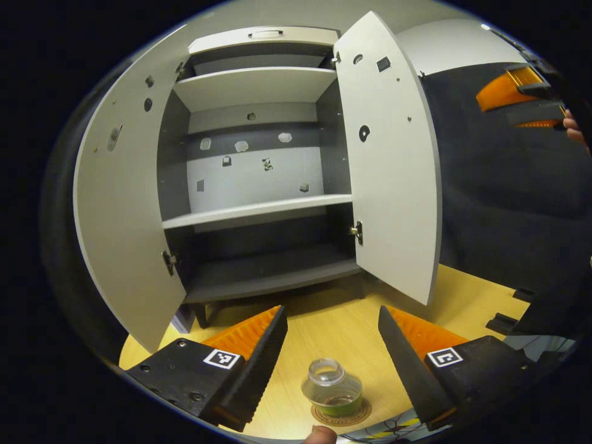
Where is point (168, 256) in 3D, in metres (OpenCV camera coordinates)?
(-0.279, 0.080, 0.354)

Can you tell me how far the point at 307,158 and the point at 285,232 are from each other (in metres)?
0.31

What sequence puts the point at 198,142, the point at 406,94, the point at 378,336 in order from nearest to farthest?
the point at 406,94 → the point at 378,336 → the point at 198,142

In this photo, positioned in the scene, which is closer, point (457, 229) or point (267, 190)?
point (267, 190)

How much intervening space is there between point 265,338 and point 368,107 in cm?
42.4

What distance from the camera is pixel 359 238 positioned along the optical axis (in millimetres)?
436

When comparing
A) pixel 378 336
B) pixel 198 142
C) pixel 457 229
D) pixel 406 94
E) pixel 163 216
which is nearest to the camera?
pixel 406 94

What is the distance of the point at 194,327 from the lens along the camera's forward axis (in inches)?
16.82

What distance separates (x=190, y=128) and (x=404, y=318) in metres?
0.81

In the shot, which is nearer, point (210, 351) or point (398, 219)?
point (210, 351)

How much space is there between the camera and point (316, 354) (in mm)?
326

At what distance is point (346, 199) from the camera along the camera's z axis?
44.0 cm

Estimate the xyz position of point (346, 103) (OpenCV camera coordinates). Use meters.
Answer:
(0.107, -0.326, 0.385)

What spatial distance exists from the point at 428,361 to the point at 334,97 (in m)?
0.65

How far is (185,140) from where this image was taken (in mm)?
548

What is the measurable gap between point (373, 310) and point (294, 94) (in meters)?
0.83

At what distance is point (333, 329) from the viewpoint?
0.40 meters

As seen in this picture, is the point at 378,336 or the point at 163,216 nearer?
the point at 378,336

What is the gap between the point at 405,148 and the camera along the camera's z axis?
24.5cm

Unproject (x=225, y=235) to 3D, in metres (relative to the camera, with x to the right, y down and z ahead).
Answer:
(-0.238, 0.049, 0.629)

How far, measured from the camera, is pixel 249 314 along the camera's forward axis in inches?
19.52

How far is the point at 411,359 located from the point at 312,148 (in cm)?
72.4

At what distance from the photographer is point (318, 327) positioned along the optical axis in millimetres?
421
